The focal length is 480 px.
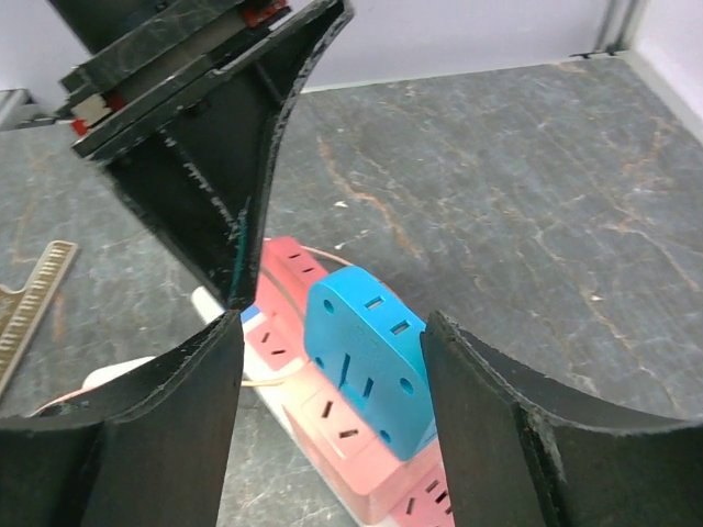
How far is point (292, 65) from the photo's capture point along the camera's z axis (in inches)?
6.30

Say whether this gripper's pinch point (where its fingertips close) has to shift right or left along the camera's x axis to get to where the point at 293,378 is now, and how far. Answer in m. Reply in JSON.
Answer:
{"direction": "left", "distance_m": 0.020}

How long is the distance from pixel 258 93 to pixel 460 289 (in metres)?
0.222

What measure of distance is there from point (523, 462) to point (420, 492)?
0.176 m

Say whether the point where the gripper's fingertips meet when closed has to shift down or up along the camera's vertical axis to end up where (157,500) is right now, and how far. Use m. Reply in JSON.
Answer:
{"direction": "down", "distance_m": 0.022}

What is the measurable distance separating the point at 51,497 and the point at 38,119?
653 mm

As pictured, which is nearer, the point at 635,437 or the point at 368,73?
the point at 635,437

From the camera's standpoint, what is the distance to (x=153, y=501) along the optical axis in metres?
0.075

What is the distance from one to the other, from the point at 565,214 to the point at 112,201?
393 mm

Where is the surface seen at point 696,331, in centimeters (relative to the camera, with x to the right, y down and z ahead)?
(22.0, 4.3, 30.6)

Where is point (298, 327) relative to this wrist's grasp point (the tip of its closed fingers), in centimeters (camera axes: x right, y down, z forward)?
(-2.4, 1.8, 11.2)

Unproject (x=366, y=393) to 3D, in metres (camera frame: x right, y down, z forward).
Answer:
(0.005, 0.048, 0.175)

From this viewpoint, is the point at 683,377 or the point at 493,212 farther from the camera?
the point at 493,212

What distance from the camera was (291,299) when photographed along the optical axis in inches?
9.90

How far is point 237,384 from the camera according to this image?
13.7 cm

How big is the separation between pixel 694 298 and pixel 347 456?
0.276 meters

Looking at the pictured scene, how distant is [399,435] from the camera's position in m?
0.168

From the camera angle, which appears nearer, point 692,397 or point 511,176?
point 692,397

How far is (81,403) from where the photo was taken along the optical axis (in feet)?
0.252

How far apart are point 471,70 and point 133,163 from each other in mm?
460

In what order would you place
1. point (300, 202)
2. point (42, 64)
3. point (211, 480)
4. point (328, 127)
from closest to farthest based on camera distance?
point (211, 480)
point (300, 202)
point (328, 127)
point (42, 64)

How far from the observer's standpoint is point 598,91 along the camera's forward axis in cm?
48.0

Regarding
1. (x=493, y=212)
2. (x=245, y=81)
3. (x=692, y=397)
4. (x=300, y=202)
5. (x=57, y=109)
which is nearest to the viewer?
(x=245, y=81)

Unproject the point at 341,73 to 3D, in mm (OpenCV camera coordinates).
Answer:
(-13, -238, 592)

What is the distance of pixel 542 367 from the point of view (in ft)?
0.975

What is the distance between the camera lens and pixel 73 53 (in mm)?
553

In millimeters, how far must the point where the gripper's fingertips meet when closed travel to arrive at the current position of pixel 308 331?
42
